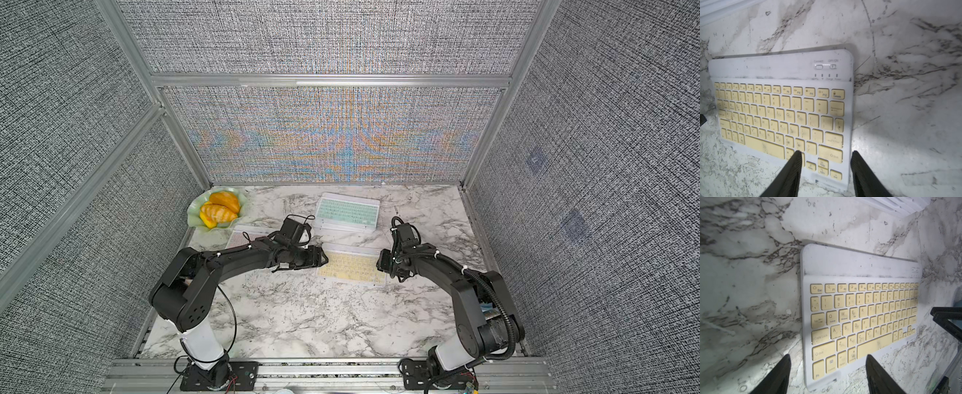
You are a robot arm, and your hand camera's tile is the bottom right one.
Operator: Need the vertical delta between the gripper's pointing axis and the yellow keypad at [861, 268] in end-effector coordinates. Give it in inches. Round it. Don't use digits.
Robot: up: two inches
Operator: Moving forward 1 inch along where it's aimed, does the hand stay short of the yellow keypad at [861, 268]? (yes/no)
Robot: yes
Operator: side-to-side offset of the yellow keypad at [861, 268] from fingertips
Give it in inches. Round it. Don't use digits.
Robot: right: two inches
